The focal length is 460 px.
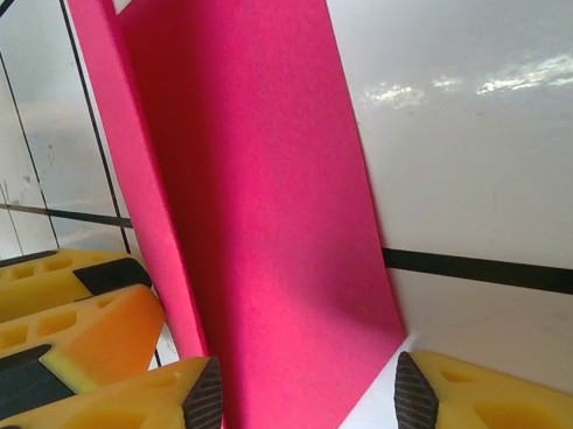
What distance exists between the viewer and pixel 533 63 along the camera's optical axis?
0.060 m

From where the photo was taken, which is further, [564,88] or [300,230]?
[300,230]

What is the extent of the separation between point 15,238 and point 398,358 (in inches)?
13.12

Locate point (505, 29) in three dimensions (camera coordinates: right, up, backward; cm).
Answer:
(3.0, 2.5, -6.2)

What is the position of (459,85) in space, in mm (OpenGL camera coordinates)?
(26, 20, -69)

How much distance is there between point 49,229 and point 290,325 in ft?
0.658

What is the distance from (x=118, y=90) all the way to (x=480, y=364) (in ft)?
0.319

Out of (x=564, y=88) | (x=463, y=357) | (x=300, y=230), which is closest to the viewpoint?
(x=564, y=88)

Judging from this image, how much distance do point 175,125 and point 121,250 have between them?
81 mm

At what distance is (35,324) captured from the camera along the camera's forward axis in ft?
0.439

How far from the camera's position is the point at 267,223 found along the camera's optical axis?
0.112 m

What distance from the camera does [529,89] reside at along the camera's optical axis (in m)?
0.062

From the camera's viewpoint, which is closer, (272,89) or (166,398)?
(166,398)

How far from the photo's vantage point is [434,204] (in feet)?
0.256

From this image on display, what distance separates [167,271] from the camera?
135mm

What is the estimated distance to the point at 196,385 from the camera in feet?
0.263

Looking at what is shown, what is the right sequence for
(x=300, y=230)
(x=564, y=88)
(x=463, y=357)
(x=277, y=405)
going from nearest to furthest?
(x=564, y=88) < (x=463, y=357) < (x=300, y=230) < (x=277, y=405)

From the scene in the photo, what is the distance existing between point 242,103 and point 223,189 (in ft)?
0.084

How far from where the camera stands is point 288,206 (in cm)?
10.5

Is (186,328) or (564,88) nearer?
(564,88)

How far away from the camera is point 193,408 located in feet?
0.261

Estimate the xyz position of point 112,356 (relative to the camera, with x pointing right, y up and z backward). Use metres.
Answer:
(-0.050, -0.041, -0.133)
